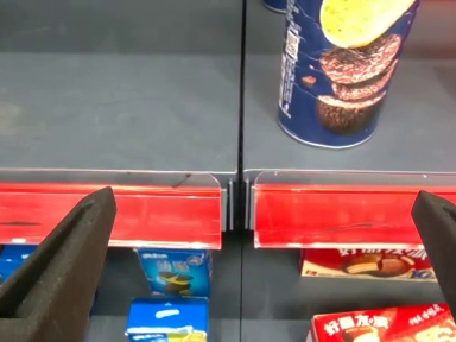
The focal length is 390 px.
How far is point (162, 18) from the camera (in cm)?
35.2
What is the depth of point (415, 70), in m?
0.299
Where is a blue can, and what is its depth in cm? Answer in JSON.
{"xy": [344, 37], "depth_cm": 19.2}
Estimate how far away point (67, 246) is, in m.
0.092
